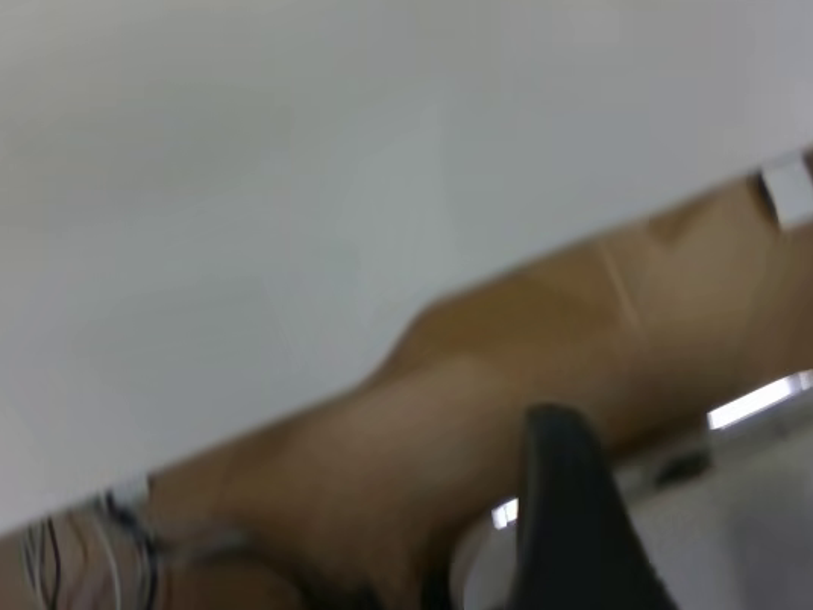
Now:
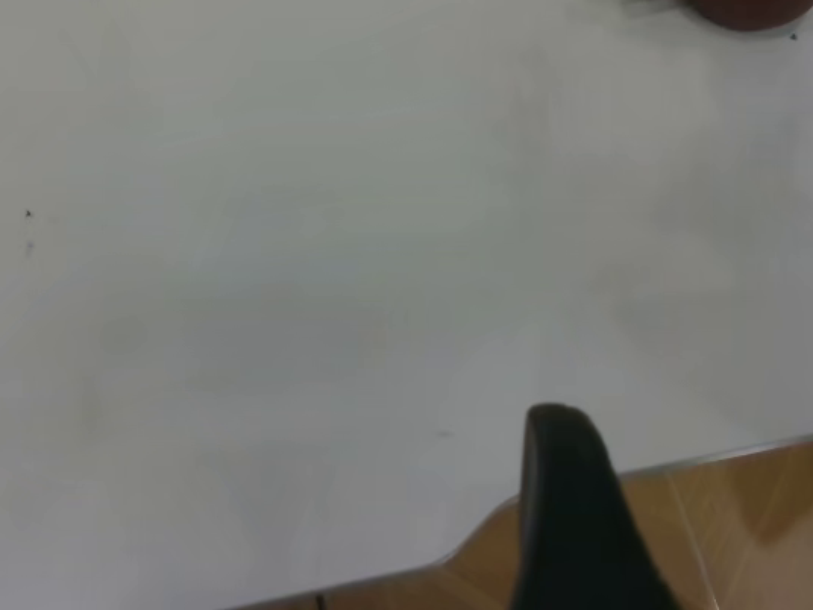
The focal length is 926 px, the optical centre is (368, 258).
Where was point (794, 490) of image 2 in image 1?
hidden
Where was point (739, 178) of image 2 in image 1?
out of view
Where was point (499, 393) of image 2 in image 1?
[398, 205]
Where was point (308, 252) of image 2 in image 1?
[164, 81]
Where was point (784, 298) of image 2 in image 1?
[680, 49]
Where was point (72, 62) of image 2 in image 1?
out of view
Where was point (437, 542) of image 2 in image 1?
[355, 368]
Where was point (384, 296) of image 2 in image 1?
[258, 119]
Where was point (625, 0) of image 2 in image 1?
out of view
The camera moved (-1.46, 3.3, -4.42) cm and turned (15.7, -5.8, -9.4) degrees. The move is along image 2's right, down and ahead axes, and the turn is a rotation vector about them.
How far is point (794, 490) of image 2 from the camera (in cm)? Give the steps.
In image 1: hidden, so can't triangulate
Estimated depth ~ 145.2 cm
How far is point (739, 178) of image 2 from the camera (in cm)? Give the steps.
In image 1: out of view, so can't triangulate
Estimated depth ~ 55.0 cm
